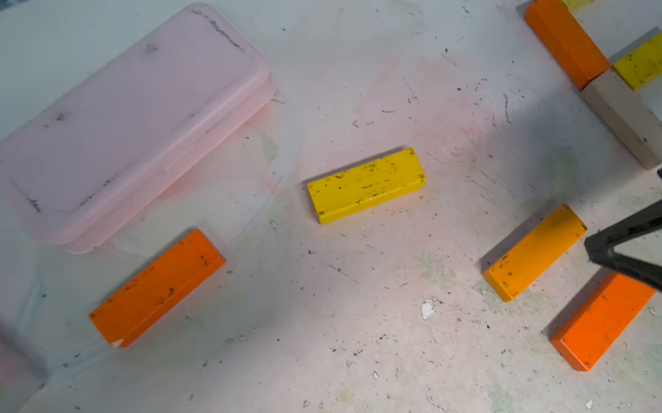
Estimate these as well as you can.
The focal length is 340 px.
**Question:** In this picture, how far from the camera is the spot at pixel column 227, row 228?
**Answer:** about 27.9 centimeters

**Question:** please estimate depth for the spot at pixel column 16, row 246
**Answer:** about 28.6 centimeters

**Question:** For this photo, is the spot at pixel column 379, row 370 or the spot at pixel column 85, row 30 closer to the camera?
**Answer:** the spot at pixel column 379, row 370

